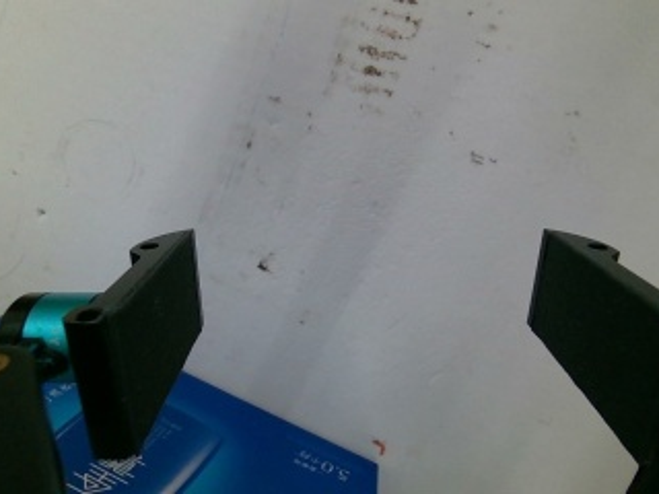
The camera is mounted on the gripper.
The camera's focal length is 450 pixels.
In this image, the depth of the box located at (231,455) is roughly 23 cm.
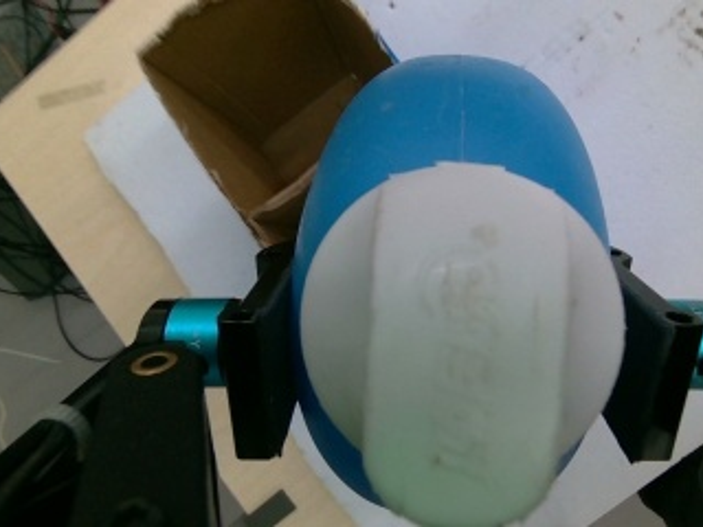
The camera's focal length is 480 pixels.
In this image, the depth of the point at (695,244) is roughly 33 cm.
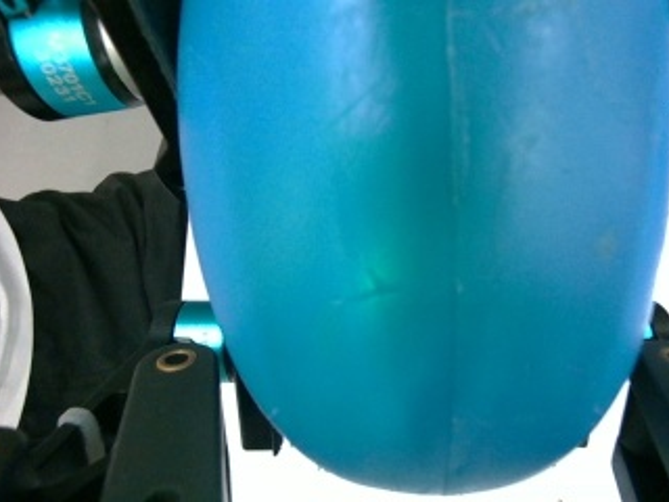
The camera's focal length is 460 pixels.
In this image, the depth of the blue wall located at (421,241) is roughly 5 cm.
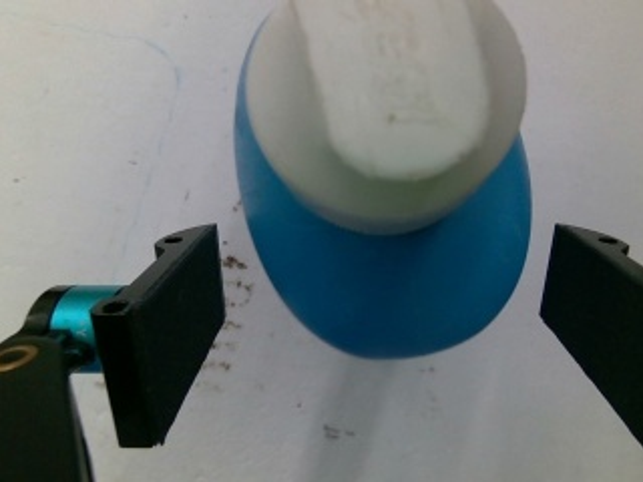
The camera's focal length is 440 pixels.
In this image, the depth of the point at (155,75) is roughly 27 cm.
